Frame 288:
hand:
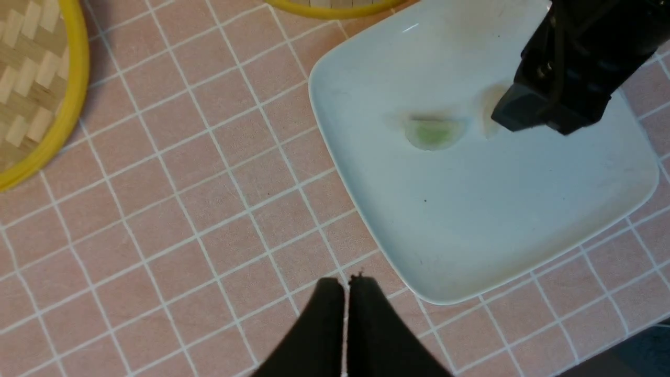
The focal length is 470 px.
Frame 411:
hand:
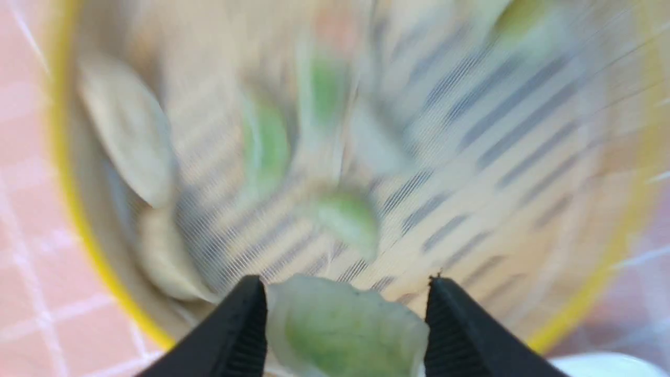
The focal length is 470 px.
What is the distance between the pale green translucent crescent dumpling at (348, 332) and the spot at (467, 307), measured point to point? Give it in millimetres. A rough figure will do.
About 30 millimetres
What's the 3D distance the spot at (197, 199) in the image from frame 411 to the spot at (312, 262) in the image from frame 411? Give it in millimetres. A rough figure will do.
About 67 millimetres
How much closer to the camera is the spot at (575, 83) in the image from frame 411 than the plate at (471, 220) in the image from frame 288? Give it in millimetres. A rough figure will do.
169 millimetres
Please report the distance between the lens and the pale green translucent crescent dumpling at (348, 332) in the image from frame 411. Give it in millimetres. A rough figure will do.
About 111 millimetres
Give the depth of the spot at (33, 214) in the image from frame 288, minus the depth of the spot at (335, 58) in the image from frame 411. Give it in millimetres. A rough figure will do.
176 millimetres
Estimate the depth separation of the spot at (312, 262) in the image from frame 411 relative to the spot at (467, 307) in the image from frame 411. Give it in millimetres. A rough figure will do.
About 145 millimetres
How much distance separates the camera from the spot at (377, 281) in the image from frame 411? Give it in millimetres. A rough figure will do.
About 241 millimetres
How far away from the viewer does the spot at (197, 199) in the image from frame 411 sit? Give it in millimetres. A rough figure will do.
About 241 millimetres
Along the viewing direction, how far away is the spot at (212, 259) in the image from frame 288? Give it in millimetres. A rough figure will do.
About 398 millimetres
